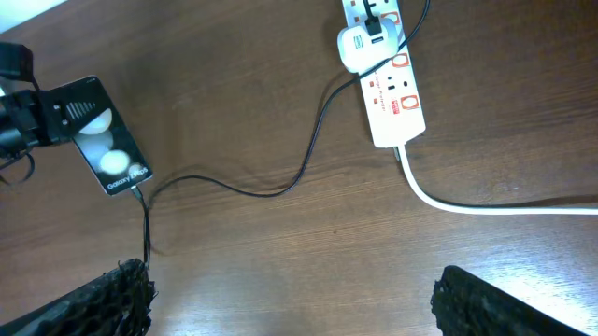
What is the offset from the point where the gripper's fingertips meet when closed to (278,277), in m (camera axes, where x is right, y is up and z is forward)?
(-0.026, -0.130, 0.356)

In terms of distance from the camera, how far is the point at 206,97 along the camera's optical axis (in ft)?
1.569

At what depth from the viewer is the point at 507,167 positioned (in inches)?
14.63

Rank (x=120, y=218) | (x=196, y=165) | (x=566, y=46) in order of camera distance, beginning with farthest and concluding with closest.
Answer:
(x=120, y=218) → (x=196, y=165) → (x=566, y=46)

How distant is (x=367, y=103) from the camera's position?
39.0cm

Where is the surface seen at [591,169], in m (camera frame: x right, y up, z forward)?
(0.344, -0.003, 0.350)

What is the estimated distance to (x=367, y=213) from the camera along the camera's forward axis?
41.6cm

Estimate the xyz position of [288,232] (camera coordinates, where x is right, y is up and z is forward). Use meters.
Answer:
(-0.012, -0.097, 0.446)

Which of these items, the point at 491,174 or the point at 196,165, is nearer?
the point at 491,174

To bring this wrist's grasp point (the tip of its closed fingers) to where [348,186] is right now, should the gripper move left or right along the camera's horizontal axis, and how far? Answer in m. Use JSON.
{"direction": "right", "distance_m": 0.073}

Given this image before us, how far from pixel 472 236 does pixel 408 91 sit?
20.2cm

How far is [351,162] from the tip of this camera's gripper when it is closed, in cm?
33.7

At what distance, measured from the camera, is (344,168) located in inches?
16.67

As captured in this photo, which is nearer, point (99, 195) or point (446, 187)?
point (446, 187)

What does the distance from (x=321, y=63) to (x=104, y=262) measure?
1.656 feet

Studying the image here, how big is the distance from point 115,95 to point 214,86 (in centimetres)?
19.4

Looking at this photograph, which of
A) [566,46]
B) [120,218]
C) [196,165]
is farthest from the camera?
[120,218]

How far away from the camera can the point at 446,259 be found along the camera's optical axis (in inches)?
15.41

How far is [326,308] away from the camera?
1.419 feet

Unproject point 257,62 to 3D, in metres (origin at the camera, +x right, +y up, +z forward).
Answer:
(-0.058, 0.158, 0.455)

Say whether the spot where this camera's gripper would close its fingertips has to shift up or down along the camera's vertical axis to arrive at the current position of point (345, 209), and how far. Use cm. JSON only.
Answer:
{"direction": "down", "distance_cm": 2.5}

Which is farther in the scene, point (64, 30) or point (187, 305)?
point (64, 30)

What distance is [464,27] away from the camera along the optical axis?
1.257 ft

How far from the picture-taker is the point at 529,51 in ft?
1.196

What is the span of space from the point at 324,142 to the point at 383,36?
15.4cm

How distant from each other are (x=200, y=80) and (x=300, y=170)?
0.711 ft

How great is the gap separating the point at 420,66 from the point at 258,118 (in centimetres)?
23.6
